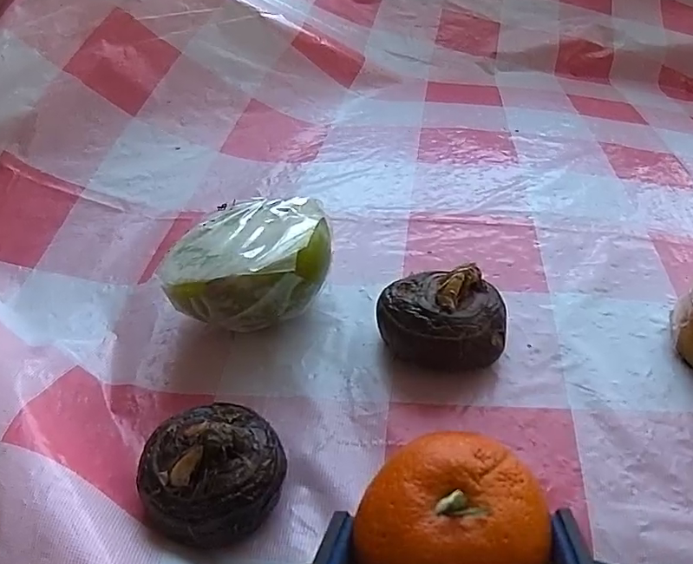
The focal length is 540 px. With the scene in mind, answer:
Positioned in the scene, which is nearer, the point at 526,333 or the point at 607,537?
the point at 607,537

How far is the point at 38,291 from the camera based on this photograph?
0.689 feet

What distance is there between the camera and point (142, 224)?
251 millimetres

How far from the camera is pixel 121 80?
0.282 meters

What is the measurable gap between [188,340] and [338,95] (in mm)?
241

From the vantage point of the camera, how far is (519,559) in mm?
86

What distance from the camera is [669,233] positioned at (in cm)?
22.7

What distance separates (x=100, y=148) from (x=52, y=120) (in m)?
0.035

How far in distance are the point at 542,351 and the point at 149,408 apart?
133 mm

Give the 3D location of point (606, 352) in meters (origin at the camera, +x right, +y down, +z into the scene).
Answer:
(0.089, 0.022, 0.168)

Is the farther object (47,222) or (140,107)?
(140,107)

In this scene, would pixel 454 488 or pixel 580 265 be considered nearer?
pixel 454 488

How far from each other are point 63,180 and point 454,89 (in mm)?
290

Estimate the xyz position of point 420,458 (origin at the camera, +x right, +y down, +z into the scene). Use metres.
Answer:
(0.014, 0.035, 0.102)

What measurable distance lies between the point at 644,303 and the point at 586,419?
69mm

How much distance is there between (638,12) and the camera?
46.0 centimetres

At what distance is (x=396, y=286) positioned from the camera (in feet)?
0.576

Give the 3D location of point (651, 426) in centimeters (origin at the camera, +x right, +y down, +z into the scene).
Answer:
(9.4, 4.2, 14.2)

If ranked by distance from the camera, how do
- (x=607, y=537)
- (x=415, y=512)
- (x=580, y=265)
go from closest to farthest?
(x=415, y=512)
(x=607, y=537)
(x=580, y=265)

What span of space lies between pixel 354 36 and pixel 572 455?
38.9 centimetres

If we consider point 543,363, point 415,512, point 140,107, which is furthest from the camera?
point 140,107

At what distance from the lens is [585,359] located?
16.6 cm

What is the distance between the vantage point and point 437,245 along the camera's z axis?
0.224 m
